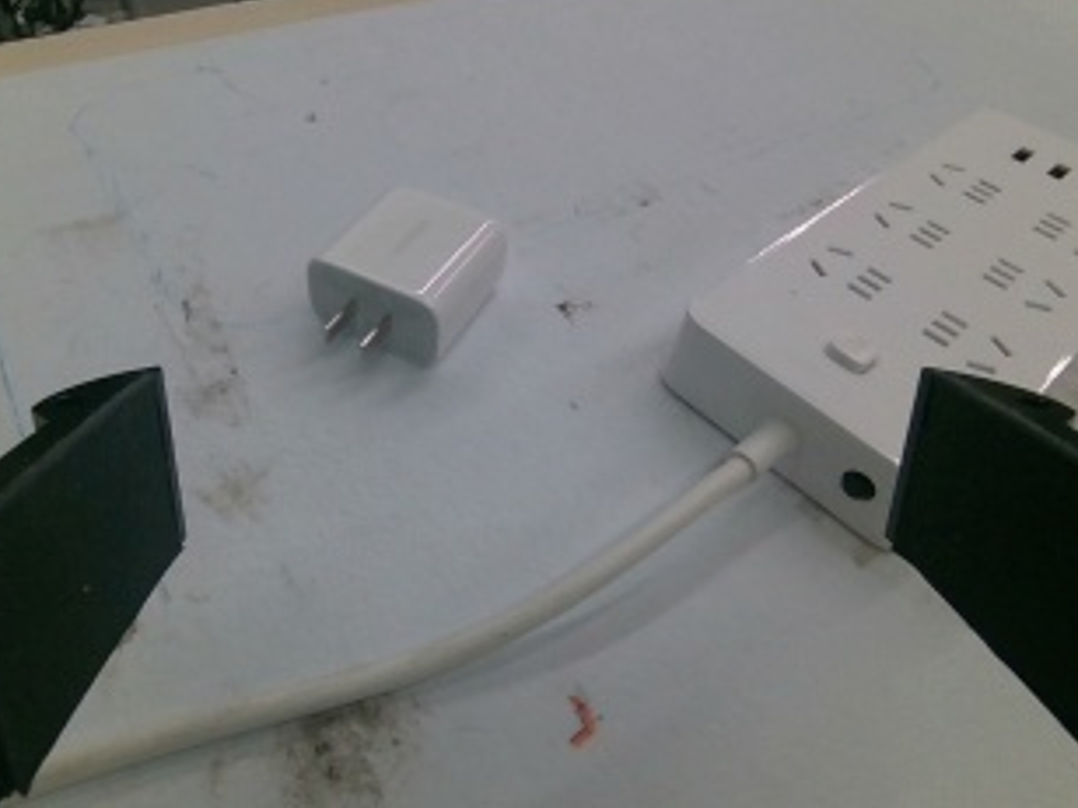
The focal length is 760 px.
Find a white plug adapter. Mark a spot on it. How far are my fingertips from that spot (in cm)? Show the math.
Where the fingertips would meet: at (530, 438), depth ≈ 11.4 cm
White plug adapter: at (407, 274), depth ≈ 22.8 cm
Forward = object depth - fingertip depth = 22.8 - 11.4 = 11.4 cm
Right of the fingertips ≈ -2.7 cm
Down from the fingertips ≈ -4.2 cm
Total distance = sqrt(forward^2 + right^2 + down^2) = sqrt(11.4^2 + (-2.7)^2 + (-4.2)^2) = 12.4 cm
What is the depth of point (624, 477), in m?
0.218
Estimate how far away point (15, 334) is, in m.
0.240
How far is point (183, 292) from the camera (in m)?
0.258
